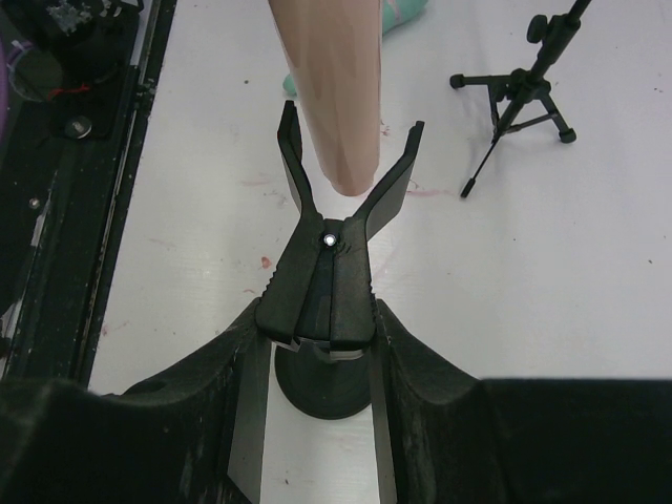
- Give me the depth of the spot at pixel (250, 431).
Options: 10 centimeters | 21 centimeters | 7 centimeters | 15 centimeters
- 10 centimeters
- Give me the depth of the spot at pixel (543, 197).
Options: 47 centimeters | 23 centimeters | 11 centimeters | 98 centimeters
- 47 centimeters
- Give me the depth of the spot at pixel (238, 103).
Options: 29 centimeters | 17 centimeters | 50 centimeters
- 50 centimeters
- Give me the depth of the spot at pixel (114, 21).
Options: 52 centimeters | 34 centimeters
- 52 centimeters
